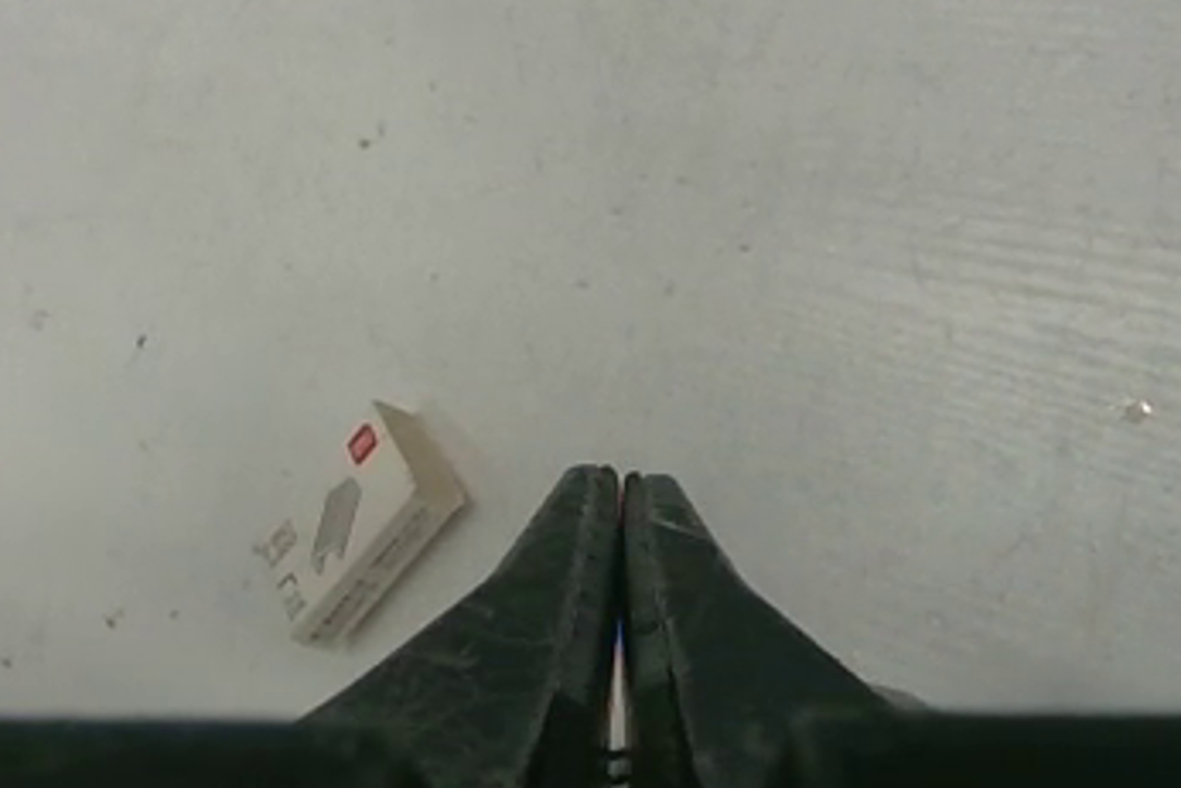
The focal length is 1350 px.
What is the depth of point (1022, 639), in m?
0.248
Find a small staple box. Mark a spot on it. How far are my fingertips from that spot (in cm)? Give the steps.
Where the fingertips would meet: at (618, 502), depth ≈ 14.9 cm
Small staple box: at (363, 516), depth ≈ 31.5 cm
Forward = object depth - fingertip depth = 31.5 - 14.9 = 16.6 cm
Right of the fingertips ≈ -6.3 cm
Down from the fingertips ≈ 2.4 cm
Total distance = √(forward² + right² + down²) = √(16.6² + (-6.3)² + 2.4²) = 17.9 cm
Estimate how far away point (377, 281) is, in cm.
35.1
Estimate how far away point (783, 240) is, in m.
0.290
